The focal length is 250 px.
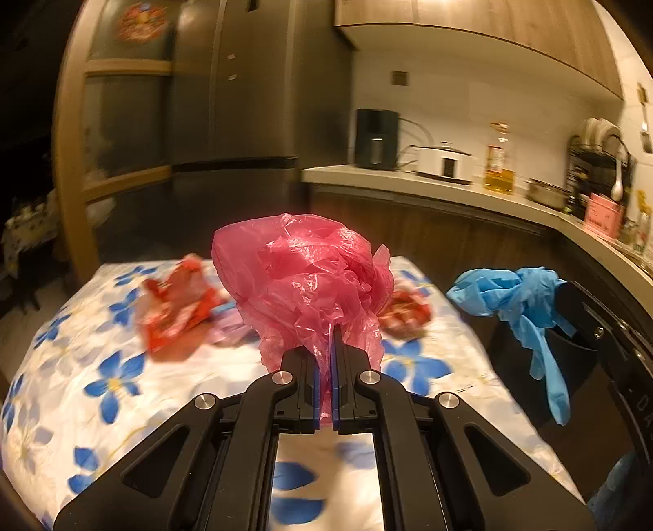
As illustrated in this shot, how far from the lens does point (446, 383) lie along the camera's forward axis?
0.248m

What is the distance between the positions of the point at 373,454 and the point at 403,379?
0.097 meters

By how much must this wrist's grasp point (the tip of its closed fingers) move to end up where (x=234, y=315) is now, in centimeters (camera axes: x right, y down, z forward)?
(-11.0, 2.3, 15.8)

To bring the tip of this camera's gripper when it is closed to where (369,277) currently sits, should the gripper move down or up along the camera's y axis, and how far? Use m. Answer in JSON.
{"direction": "up", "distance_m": 0.029}

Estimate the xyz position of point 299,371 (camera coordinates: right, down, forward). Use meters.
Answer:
(-0.009, 0.038, 0.086)

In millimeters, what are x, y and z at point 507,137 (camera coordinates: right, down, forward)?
(839, -595, 821)

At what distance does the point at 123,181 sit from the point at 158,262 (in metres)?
0.764

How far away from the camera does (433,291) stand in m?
0.446

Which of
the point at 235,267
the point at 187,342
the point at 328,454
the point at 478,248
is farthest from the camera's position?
the point at 478,248

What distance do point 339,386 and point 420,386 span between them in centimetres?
22.0

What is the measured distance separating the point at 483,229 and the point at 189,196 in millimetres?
1249

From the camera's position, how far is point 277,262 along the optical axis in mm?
106

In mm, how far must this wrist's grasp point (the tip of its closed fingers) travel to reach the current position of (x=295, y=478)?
146

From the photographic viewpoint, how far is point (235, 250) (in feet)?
0.431

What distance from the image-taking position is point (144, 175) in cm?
95.0

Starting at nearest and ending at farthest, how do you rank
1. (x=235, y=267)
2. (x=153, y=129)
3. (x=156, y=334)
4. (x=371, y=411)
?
(x=371, y=411) < (x=235, y=267) < (x=156, y=334) < (x=153, y=129)

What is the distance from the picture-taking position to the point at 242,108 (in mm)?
767

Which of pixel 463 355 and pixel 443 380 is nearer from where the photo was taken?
pixel 443 380

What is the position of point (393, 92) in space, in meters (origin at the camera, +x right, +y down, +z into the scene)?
(0.378, -0.961, 1.111)

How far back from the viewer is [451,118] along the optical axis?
105.1 centimetres

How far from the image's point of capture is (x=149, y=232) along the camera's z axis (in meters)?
1.122

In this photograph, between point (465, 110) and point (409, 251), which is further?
point (465, 110)

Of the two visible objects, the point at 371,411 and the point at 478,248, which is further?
the point at 478,248

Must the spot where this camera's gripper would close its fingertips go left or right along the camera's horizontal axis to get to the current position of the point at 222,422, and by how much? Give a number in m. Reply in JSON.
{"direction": "left", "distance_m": 0.031}

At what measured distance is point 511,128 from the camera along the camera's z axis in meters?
0.922

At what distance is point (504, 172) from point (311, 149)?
88.2 centimetres

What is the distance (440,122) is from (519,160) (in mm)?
495
